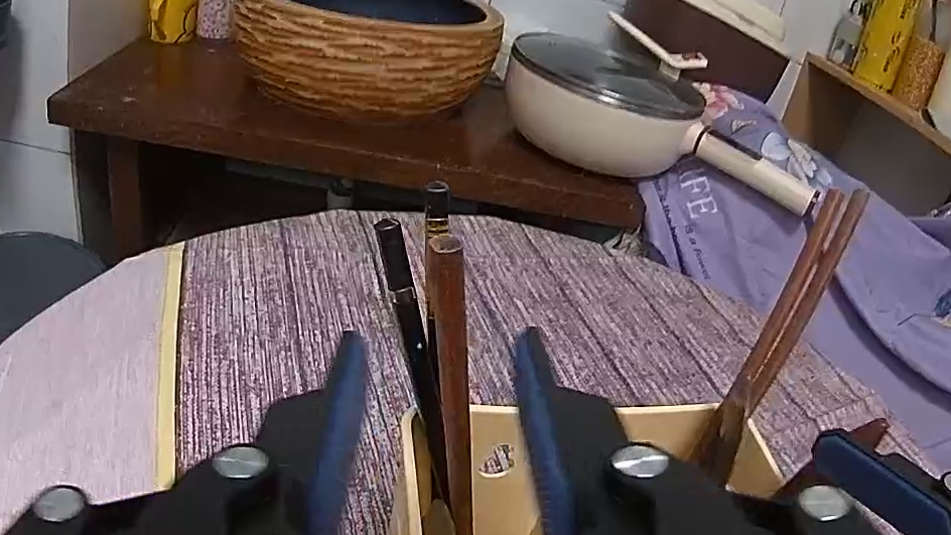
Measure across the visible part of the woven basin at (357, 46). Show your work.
Actual span ≈ 33.9 cm
Edges: (235, 26), (490, 69)
Span in the image = sqrt((490 - 235)^2 + (69 - 26)^2) = 259 px
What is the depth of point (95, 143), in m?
0.82
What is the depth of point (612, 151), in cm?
75.3
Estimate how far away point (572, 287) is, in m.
0.56
